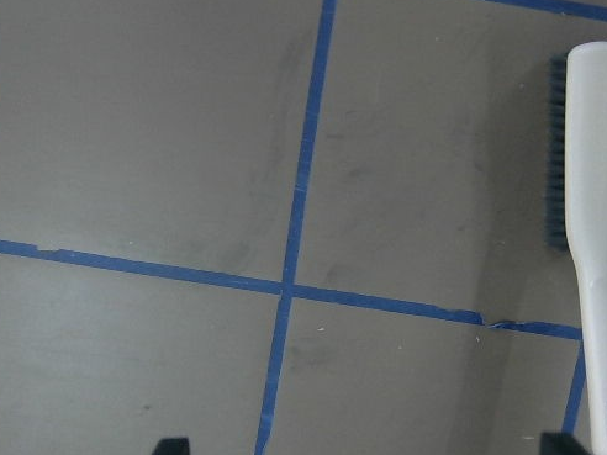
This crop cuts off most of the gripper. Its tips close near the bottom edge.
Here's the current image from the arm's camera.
Input: Along the approach vector, what's the offset from the TCP to the brush handle seen at (x=595, y=64)? No need to be exact. Say it as you would aloud.
Output: nine inches
Input: how much left or right till im lined up with the brush handle seen at (x=595, y=64)
No need to be exact. Say it as you would aloud.
Output: right seven inches
Input: Determine, in the wrist camera frame, whether the TCP must shift up or down to point straight at the brush handle seen at (x=595, y=64).
Output: up
